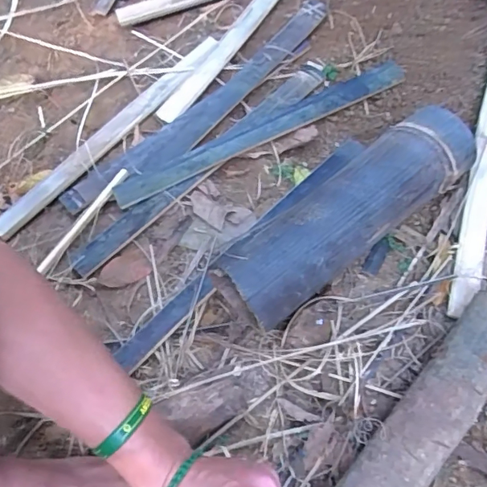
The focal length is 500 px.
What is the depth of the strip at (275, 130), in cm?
63.2
